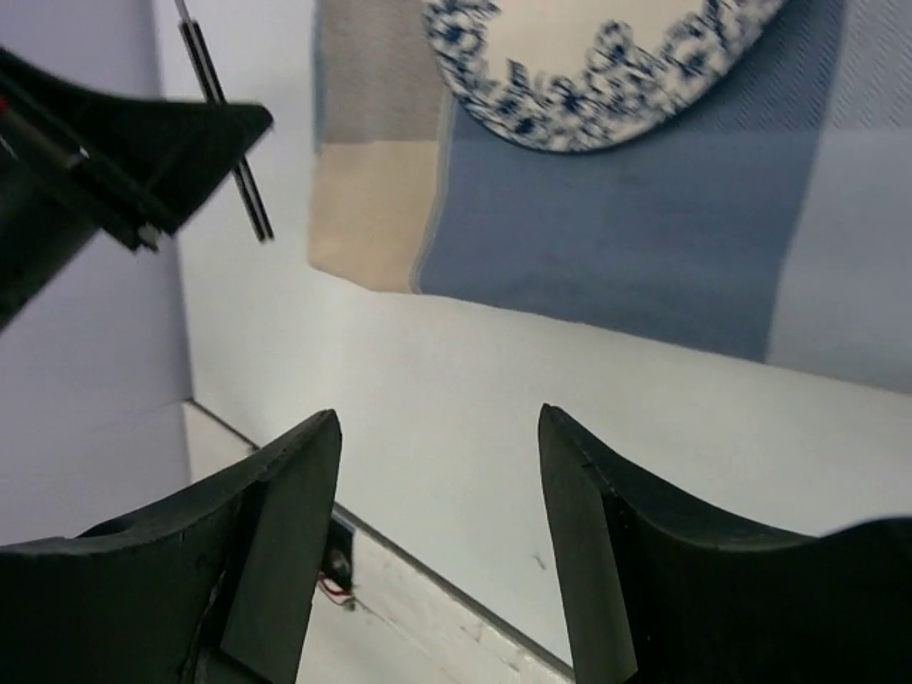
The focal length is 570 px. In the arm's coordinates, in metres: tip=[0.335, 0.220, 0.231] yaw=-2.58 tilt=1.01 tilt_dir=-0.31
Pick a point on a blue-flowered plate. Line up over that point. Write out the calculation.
Blue-flowered plate: pixel (559, 74)
Spot straight below the gripper: (707, 341)
Offset right in the image ≈ -0.086 m
Offset up in the image ≈ 0.138 m
Image right, in the arm's axes = (cos(yaw), sin(yaw)) = (cos(-2.58), sin(-2.58)) = (-0.846, -0.533)
Image up, in the arm's axes = (-sin(yaw), cos(yaw)) = (0.533, -0.846)
Move = offset right × image right + offset up × image up = -0.086 × (-0.846, -0.533) + 0.138 × (0.533, -0.846) = (0.146, -0.071) m
Target = tip + move = (0.335, 0.220) + (0.146, -0.071) = (0.481, 0.149) m
Length of the move = √(0.146² + (-0.071)²) = 0.162 m
Lined up before moving (within 0.02 m)? 0.162 ≥ 0.02, so no
